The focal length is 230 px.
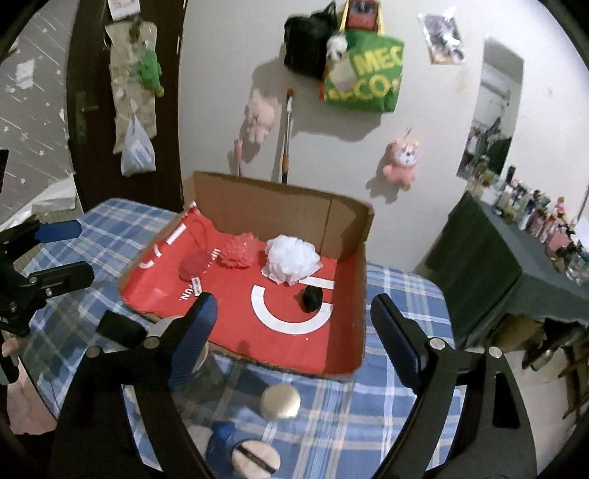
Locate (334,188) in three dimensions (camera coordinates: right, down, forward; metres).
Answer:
(0.233, -0.259, 1.238)

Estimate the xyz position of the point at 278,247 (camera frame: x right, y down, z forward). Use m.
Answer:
(-0.023, 0.021, 0.378)

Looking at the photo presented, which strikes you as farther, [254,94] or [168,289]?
[254,94]

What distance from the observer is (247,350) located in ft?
0.920

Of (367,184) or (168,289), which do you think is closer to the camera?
(168,289)

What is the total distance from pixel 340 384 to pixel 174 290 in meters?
0.299

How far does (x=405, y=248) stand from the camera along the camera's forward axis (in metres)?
1.288

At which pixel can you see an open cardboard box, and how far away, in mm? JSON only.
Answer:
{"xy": [280, 199], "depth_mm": 413}

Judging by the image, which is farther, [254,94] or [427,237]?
[427,237]

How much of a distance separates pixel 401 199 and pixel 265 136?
810 mm

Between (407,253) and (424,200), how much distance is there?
1.207 feet

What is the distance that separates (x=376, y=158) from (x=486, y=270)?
0.759 m

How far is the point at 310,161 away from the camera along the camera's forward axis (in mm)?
1192

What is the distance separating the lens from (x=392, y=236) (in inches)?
50.38

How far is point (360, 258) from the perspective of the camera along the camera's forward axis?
14.83 inches

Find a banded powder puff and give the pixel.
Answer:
(254, 457)

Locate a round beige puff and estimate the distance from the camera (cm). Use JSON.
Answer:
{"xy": [281, 401], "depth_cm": 17.2}

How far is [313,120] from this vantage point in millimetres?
1063

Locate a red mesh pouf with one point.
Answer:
[237,252]

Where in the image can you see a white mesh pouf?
(293, 260)

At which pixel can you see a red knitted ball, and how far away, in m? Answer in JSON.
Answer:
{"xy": [193, 267], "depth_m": 0.359}

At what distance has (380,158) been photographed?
1.066 m

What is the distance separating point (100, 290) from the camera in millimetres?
305
